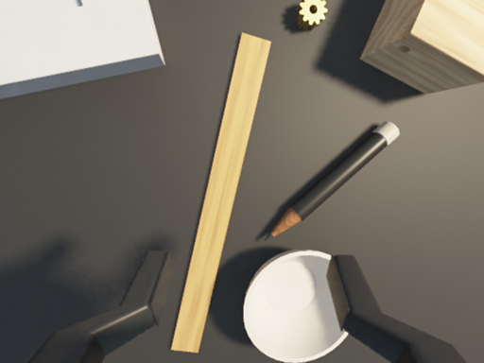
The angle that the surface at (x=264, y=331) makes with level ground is 63 deg.
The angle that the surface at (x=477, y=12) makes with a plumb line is 90 deg.
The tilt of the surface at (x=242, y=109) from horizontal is 0 deg.
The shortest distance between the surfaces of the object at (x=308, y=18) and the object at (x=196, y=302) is 2.4 centimeters.
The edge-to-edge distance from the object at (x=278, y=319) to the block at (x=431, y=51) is 15.1 centimeters.
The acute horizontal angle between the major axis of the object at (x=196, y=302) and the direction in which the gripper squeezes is 77 deg.
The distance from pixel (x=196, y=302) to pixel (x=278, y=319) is 7.2 centimeters.
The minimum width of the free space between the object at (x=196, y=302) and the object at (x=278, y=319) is 3.0 centimeters.
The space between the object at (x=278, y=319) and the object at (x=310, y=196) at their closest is 1.4 centimeters.
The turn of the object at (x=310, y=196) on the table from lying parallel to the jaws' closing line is 41 deg.
